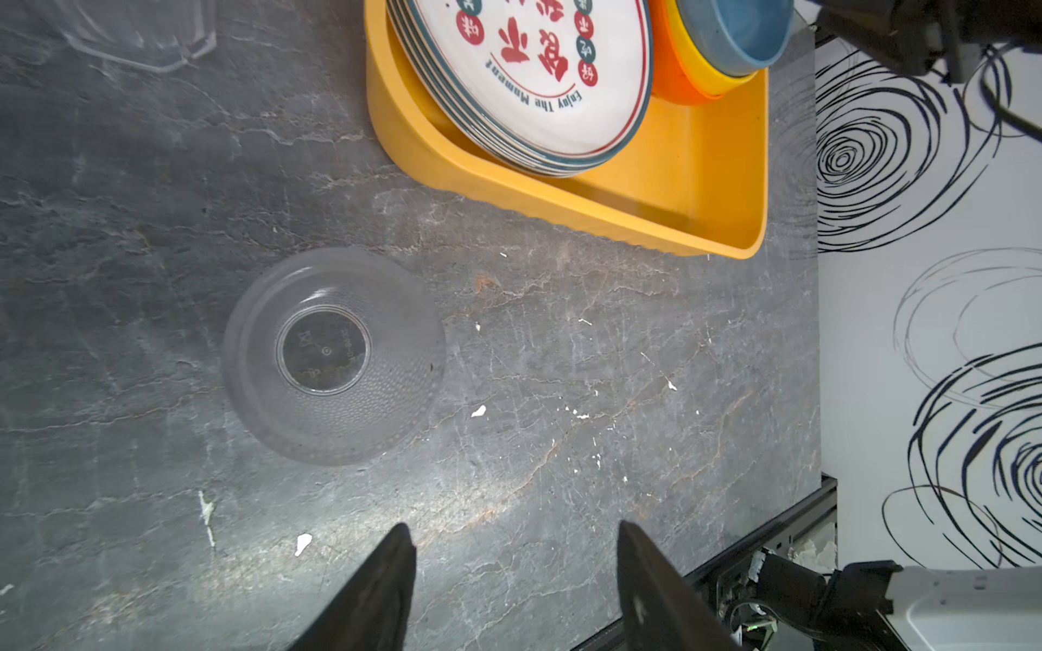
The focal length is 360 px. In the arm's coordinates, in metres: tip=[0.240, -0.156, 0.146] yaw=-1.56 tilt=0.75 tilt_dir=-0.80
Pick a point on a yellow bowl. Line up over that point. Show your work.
Yellow bowl: at (707, 77)
Where the gripper would land: (374, 430)
Offset right in the picture: about 0.231 m
Offset up in the picture: about 0.241 m
Picture right, in the arm's axes = (cos(yaw), sin(yaw)) = (cos(-1.56), sin(-1.56)) = (0.011, -1.000)
Picture up, in the arm's axes = (-sin(yaw), cos(yaw)) = (1.000, 0.011)
Move = offset right * picture right + offset up * picture up = 0.231 * (0.011, -1.000) + 0.241 * (1.000, 0.011) = (0.244, -0.228) m
Target = tip + move = (0.240, -0.156) + (0.244, -0.228) = (0.484, -0.384) m
Distance to move = sqrt(0.244^2 + (-0.228)^2) = 0.334 m
Lined up before the move (within 0.02 m)? 0.334 >= 0.02, so no
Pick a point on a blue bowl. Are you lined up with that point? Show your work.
Blue bowl: at (757, 25)
Where the gripper would land: (374, 430)
Offset right in the picture: about 0.280 m
Offset up in the picture: about 0.292 m
Picture right, in the arm's axes = (cos(yaw), sin(yaw)) = (cos(-1.56), sin(-1.56)) = (0.011, -1.000)
Picture up, in the arm's axes = (-sin(yaw), cos(yaw)) = (1.000, 0.011)
Move = offset right * picture right + offset up * picture up = 0.280 * (0.011, -1.000) + 0.292 * (1.000, 0.011) = (0.295, -0.277) m
Target = tip + move = (0.240, -0.156) + (0.295, -0.277) = (0.535, -0.433) m
Distance to move = sqrt(0.295^2 + (-0.277)^2) = 0.405 m
Lined up (within 0.02 m)? 0.405 >= 0.02, so no
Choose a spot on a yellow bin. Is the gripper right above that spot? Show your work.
Yellow bin: at (678, 195)
Where the gripper would land: (374, 430)
Offset right in the picture: about 0.296 m
Offset up in the picture: about 0.188 m
Picture right, in the arm's axes = (cos(yaw), sin(yaw)) = (cos(-1.56), sin(-1.56)) = (0.011, -1.000)
Picture up, in the arm's axes = (-sin(yaw), cos(yaw)) = (1.000, 0.011)
Move = offset right * picture right + offset up * picture up = 0.296 * (0.011, -1.000) + 0.188 * (1.000, 0.011) = (0.191, -0.294) m
Target = tip + move = (0.240, -0.156) + (0.191, -0.294) = (0.431, -0.450) m
Distance to move = sqrt(0.191^2 + (-0.294)^2) = 0.351 m
Lined up (within 0.02 m)? 0.351 >= 0.02, so no
